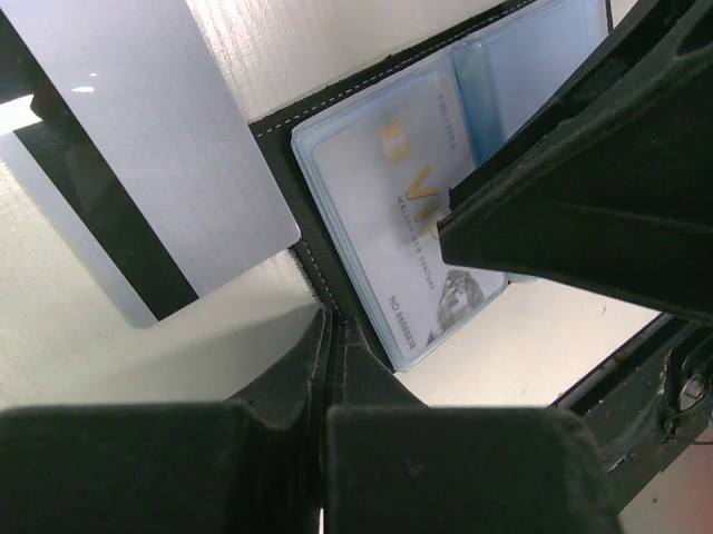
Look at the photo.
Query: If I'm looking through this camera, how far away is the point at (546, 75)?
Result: 15.6 cm.
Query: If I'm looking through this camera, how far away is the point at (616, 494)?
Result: 31.4 cm.
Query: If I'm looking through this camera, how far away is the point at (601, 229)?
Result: 10.5 cm.
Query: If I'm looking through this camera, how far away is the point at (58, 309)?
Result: 11.2 cm.
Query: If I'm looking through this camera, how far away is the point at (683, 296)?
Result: 10.2 cm.
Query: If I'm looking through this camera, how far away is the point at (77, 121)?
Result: 10.3 cm.
